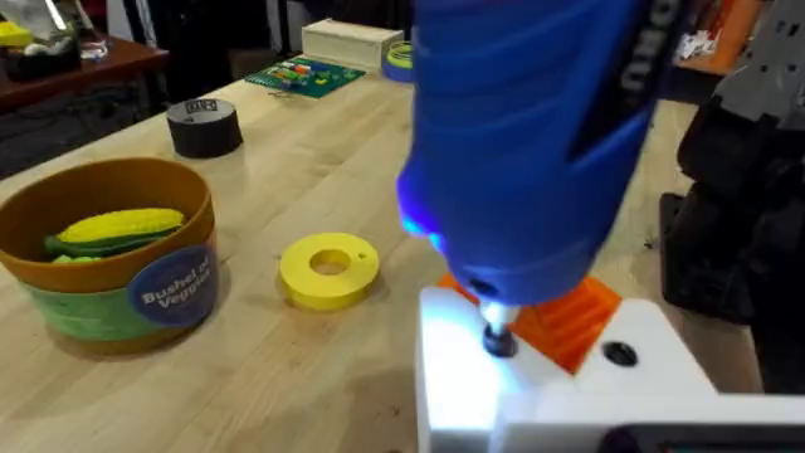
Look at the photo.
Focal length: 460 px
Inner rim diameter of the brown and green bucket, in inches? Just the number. 5.3
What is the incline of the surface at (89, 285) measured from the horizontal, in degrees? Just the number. 86
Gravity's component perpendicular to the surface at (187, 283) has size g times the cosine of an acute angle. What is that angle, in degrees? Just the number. 84
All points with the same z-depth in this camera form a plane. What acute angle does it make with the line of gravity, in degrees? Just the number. 36
